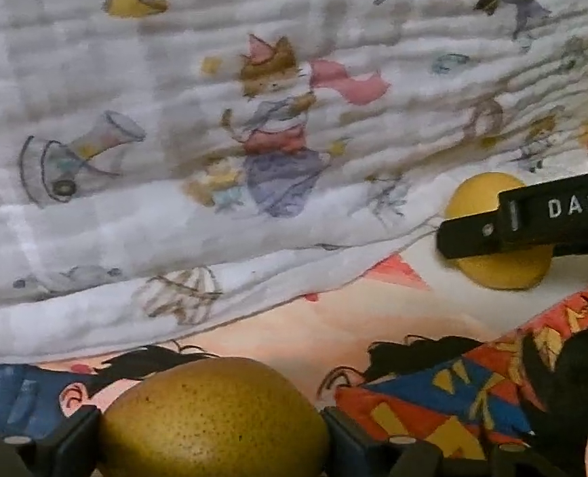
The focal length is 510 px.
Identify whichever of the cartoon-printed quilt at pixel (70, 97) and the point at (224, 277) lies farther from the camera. Farther: the point at (224, 277)
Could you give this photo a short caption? Yellowish fruit on cartoon fabrics
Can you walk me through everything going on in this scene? A speckled, yellow-brown fruit-like object sits at the bottom of the view between dark gripper fingers, and a round yellow object is partly hidden behind a black bar with white lettering on the right. Behind them is a crinkled white cloth printed with small cartoon figures, including a cat in a party hat. Beneath is a bolder fabric with cartoon artwork in red, blue, black, yellow and peach.
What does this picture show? It shows a speckled yellow-brown fruit-like object between dark gripper fingers, with another round yellow object partly behind a black bar, against cartoon-printed fabrics.
